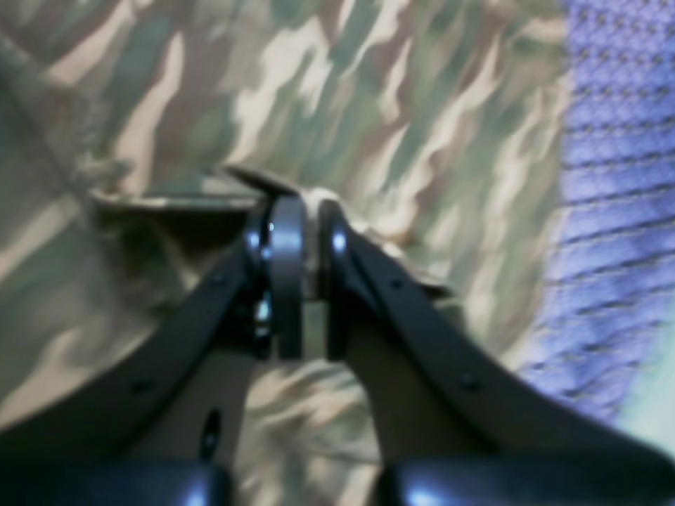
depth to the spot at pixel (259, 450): 0.184 m
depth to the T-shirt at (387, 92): 0.212 m
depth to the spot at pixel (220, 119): 0.170 m
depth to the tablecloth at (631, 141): 0.328 m
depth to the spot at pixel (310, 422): 0.195 m
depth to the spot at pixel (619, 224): 0.325 m
